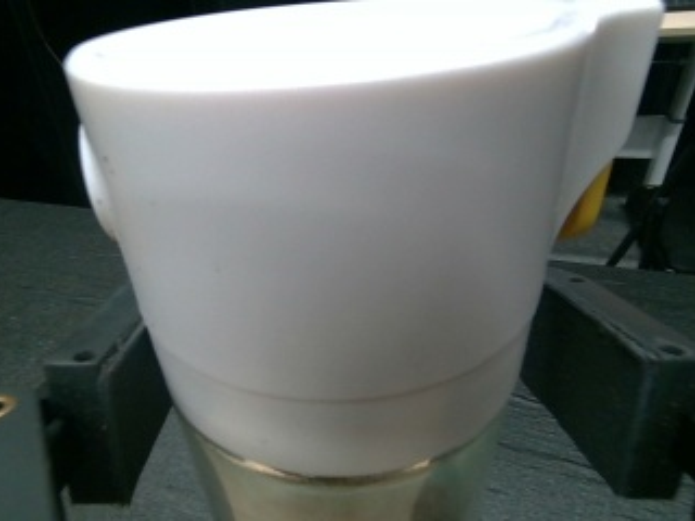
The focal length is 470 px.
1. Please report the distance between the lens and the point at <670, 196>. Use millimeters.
1060 millimeters
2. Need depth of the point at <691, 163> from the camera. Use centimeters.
98.5 centimeters
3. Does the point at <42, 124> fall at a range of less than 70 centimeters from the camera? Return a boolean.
False
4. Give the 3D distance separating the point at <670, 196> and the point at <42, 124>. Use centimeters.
166.6 centimeters
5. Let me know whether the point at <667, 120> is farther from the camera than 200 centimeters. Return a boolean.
False
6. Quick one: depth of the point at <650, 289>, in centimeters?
25.6 centimeters
